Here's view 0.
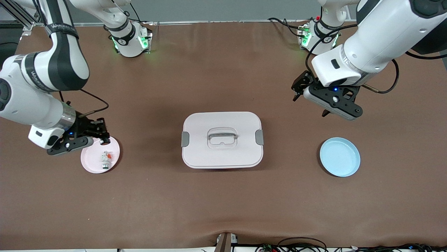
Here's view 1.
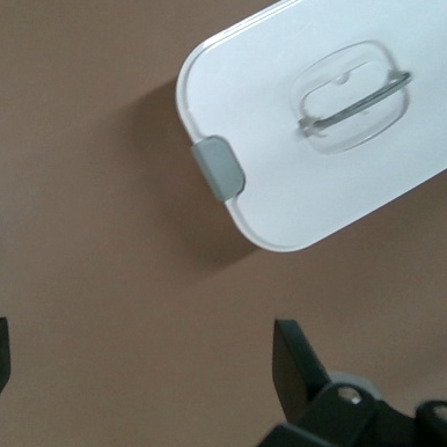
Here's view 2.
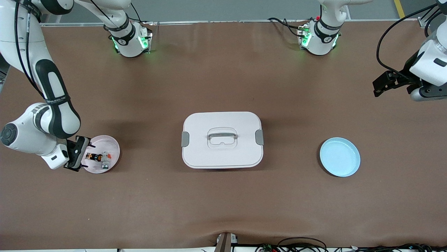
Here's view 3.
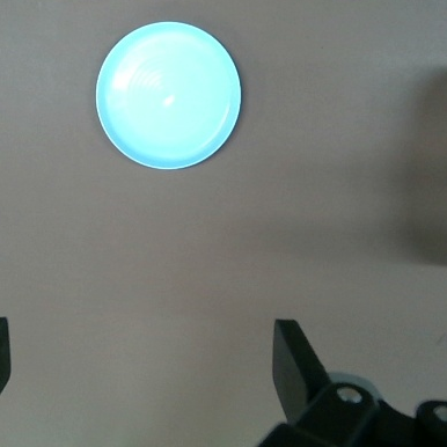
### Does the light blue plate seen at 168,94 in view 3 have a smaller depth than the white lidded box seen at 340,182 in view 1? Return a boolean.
false

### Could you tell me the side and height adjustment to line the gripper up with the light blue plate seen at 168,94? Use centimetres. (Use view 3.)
right 1cm, then up 13cm

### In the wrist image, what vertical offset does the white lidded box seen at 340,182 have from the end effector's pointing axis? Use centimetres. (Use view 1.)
up 3cm

